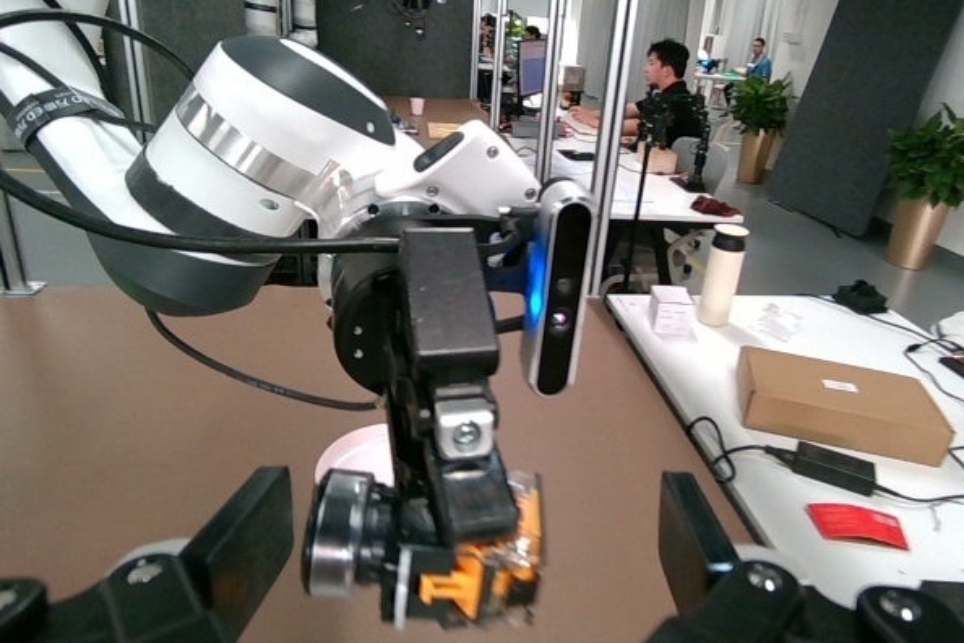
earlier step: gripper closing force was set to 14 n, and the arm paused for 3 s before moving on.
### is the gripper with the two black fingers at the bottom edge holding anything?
no, its fingers are wide open and don't seem to be gripping anything.

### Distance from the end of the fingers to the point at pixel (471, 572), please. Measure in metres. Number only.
0.11

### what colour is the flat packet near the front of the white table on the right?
red

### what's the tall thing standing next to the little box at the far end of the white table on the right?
it's a cream bottle with a black lid.

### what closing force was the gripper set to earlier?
it was set to 14 n.

